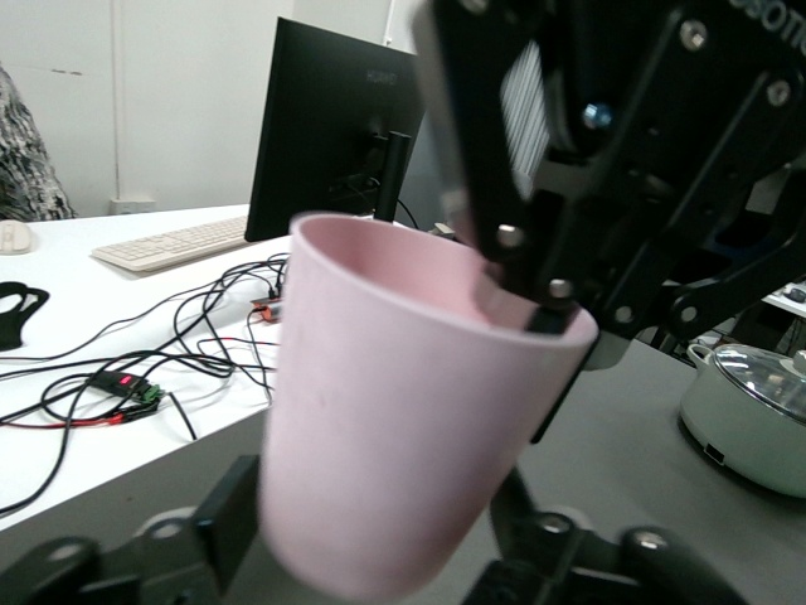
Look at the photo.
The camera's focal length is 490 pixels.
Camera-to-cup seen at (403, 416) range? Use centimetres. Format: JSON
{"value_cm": 9.6}
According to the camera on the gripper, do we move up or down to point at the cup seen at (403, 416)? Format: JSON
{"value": "up"}
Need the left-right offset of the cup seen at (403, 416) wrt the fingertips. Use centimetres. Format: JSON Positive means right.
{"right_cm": 1.0}
